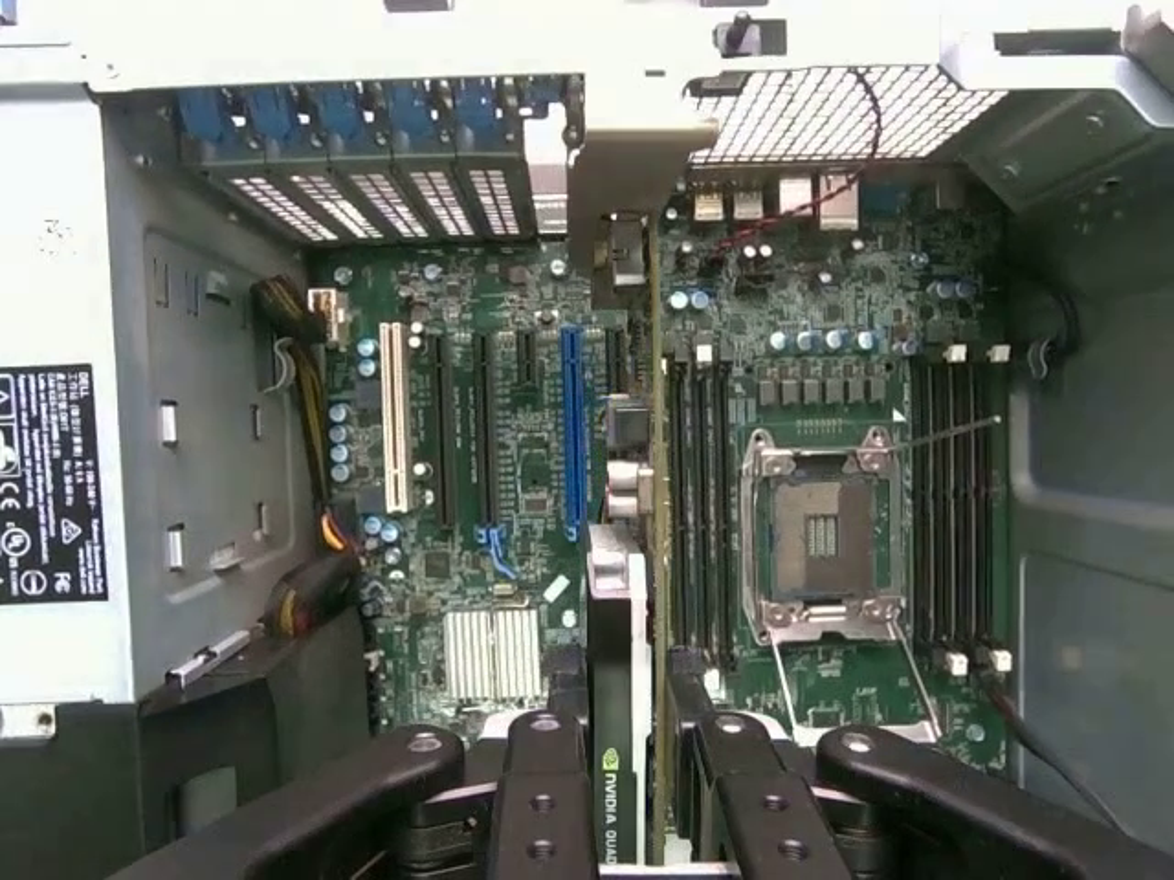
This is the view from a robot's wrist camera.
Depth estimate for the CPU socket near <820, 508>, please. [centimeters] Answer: 34 centimeters
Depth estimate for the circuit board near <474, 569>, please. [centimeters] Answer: 34 centimeters
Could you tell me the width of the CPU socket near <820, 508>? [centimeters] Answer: 8 centimeters
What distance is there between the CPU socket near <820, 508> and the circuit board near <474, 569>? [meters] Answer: 0.17 meters
